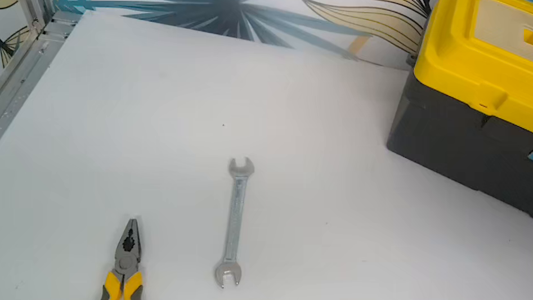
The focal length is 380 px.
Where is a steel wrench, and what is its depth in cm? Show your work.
Pixel: (239, 172)
Edges: (228, 273), (240, 166)
Span in the image = sqrt((240 - 228)**2 + (273 - 166)**2) = 108 px
True span ~ 11.9 cm
Depth = focal length * true span / span in the image = 380 * 11.9 / 108 = 41.9 cm
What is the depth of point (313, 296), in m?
0.390
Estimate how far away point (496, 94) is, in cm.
38.9
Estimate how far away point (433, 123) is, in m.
0.450
